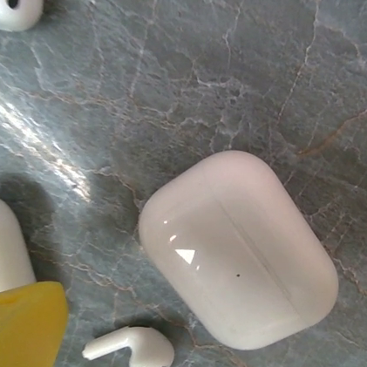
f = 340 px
In reality, the closed white charging case at (236,251) is 4 centimetres wide.
The closed white charging case at (236,251) sits 9 centimetres from the camera.
